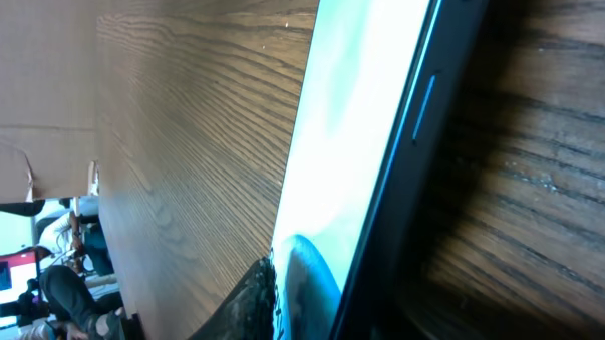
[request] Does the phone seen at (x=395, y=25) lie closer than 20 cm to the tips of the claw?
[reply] yes
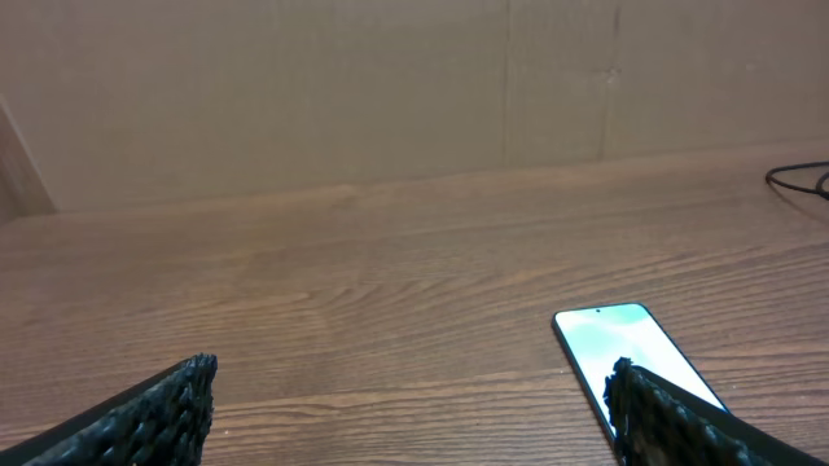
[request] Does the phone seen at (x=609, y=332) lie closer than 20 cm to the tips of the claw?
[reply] no
